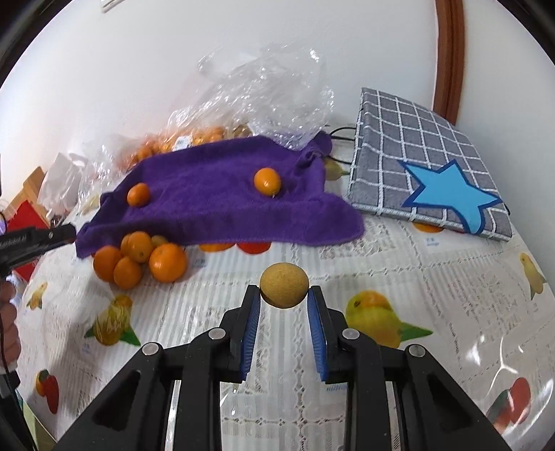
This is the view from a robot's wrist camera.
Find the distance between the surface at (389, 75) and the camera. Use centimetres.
about 39.7 centimetres

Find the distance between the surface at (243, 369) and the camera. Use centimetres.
about 6.0 centimetres

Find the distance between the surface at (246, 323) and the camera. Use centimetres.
about 7.9 centimetres

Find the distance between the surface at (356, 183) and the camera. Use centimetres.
about 24.5 centimetres

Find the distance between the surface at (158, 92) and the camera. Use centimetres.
about 43.7 centimetres

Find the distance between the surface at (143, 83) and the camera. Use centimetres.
about 41.1 centimetres

